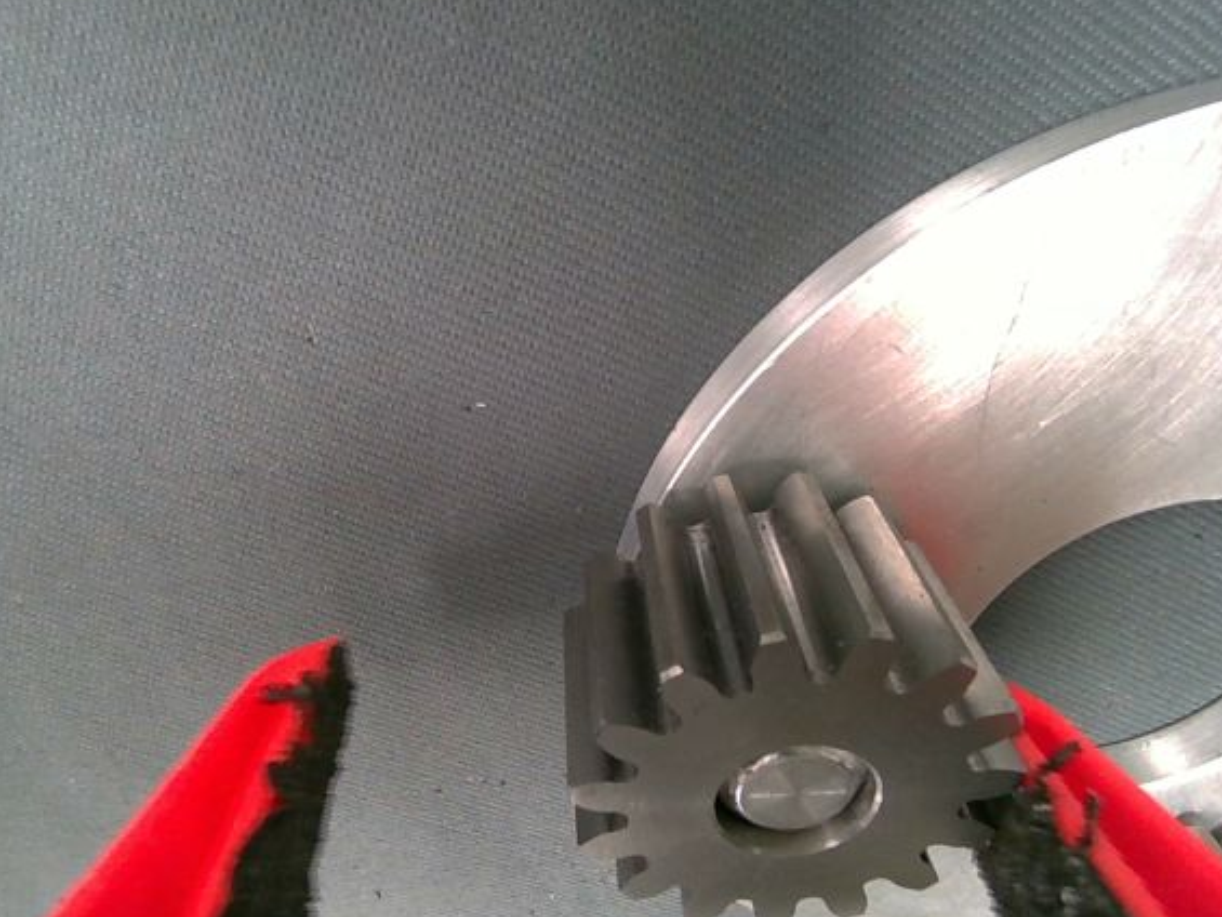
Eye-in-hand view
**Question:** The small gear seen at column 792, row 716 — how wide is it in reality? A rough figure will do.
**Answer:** about 4 centimetres

